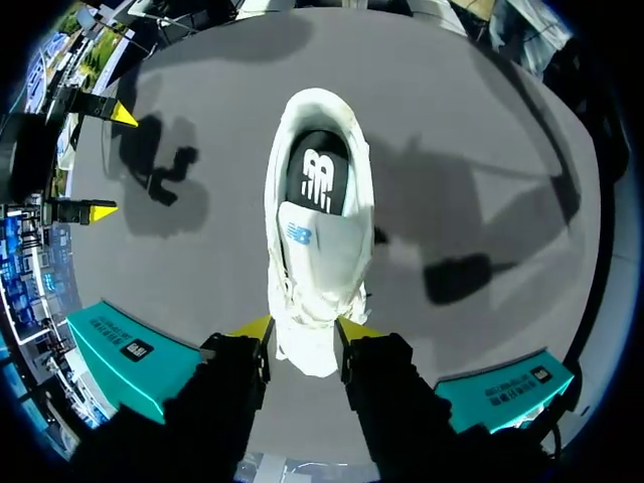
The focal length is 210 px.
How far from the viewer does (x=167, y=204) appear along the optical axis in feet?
0.877

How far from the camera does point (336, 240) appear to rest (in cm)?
13.1

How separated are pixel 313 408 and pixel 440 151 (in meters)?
0.436

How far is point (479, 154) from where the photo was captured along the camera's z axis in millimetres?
206

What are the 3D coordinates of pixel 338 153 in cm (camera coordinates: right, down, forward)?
(2.3, -8.4, 19.2)

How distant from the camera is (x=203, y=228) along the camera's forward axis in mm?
264

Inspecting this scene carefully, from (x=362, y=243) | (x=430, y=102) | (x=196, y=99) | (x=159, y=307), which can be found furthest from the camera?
(x=159, y=307)

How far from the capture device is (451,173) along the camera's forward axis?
217 millimetres

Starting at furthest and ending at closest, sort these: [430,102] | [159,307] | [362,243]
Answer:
[159,307] → [430,102] → [362,243]

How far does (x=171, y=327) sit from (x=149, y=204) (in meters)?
0.219

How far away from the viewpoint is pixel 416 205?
0.229 meters

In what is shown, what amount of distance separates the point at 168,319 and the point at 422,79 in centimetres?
55.3

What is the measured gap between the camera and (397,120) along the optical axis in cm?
21.6

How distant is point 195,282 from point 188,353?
138 millimetres

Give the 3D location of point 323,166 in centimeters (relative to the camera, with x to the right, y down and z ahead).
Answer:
(0.8, -7.1, 19.6)

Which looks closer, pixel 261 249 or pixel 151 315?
pixel 261 249

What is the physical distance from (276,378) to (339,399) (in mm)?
111

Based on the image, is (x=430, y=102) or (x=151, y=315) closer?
(x=430, y=102)

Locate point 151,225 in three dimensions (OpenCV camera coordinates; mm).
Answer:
(-270, -25, 277)

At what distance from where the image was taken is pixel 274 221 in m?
0.165

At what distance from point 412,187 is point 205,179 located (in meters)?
0.264

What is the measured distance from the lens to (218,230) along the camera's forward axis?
26.2 cm
